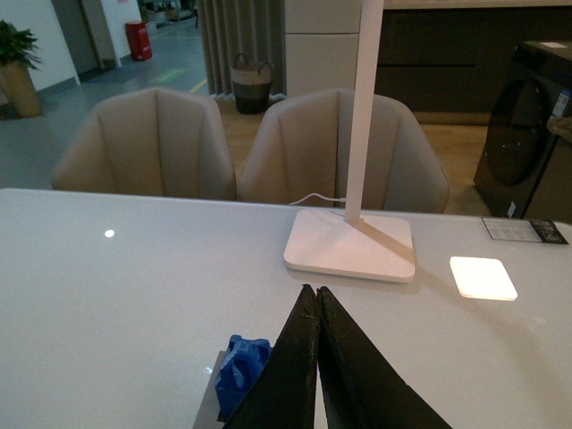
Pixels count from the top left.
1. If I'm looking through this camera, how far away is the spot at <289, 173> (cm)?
91.8 centimeters.
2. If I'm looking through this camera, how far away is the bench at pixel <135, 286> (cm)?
57.6 centimeters.
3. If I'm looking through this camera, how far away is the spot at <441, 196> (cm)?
79.5 centimeters.
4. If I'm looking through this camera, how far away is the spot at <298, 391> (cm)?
6.3 centimeters.
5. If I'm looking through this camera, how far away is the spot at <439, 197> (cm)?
79.6 centimeters.
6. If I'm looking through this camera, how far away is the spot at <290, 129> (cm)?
88.1 centimeters.
